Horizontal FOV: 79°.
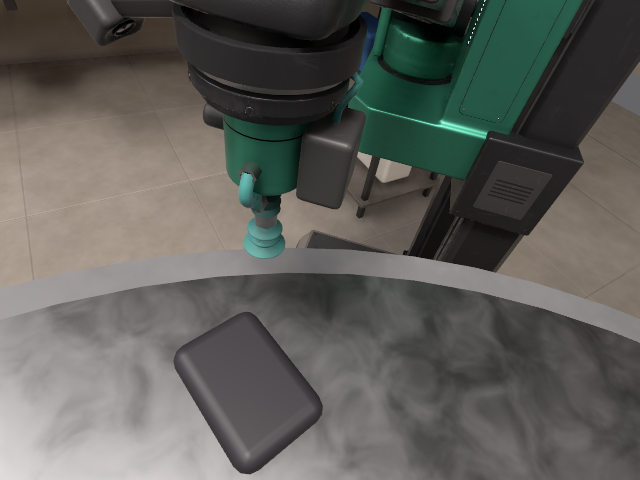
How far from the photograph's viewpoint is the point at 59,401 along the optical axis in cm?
33.7

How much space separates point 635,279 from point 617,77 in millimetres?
1821

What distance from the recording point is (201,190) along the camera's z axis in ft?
6.29

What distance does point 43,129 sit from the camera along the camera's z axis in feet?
6.82

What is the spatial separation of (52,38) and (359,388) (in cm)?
311.3

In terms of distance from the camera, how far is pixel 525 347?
43.7cm

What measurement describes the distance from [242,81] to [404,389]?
0.35 metres

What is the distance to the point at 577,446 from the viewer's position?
370 mm

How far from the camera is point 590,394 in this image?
40.8 centimetres

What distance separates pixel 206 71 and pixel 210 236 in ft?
5.45

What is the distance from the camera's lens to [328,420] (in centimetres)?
35.6

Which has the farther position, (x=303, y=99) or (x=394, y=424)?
(x=394, y=424)

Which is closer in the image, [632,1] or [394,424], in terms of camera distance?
[394,424]

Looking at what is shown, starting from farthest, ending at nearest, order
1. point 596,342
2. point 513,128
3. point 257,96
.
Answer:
point 513,128 → point 596,342 → point 257,96

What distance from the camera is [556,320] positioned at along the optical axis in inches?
18.46

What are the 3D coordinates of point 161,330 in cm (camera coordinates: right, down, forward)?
(-16.1, 9.2, 39.4)

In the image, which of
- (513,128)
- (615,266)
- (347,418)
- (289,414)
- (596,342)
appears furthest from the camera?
(615,266)

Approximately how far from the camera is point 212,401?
0.33 m

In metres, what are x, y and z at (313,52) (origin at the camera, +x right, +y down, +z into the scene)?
(-0.002, -0.059, 0.121)

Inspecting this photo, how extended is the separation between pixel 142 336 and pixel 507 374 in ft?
1.25

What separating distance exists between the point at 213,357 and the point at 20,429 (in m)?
0.16

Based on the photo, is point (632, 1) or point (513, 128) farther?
point (513, 128)

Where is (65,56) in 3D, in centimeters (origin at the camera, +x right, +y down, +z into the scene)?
(-170.9, -123.2, 259.9)
